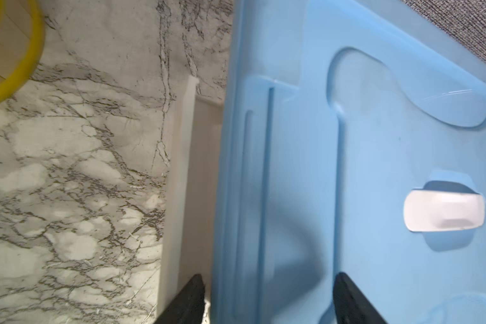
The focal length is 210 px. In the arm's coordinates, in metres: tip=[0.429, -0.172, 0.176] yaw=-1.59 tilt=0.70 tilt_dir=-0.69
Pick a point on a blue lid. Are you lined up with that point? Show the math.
Blue lid: at (367, 113)
Going straight down, the gripper lands at: (266, 287)
Offset right in the picture ≈ 0.059 m
Offset up in the picture ≈ 0.078 m
Picture right, in the arm's axes = (cos(yaw), sin(yaw)) = (cos(-1.59), sin(-1.59)) = (-0.019, -1.000)
Picture up, in the arm's axes = (-sin(yaw), cos(yaw)) = (1.000, -0.019)
Move = offset right × picture right + offset up × picture up = 0.059 × (-0.019, -1.000) + 0.078 × (1.000, -0.019) = (0.077, -0.060) m
Target = tip + move = (0.429, -0.172) + (0.077, -0.060) = (0.506, -0.232) m
Distance to move = √(0.077² + (-0.060)²) = 0.098 m
Lined up (within 0.02 m)? 0.098 ≥ 0.02, so no
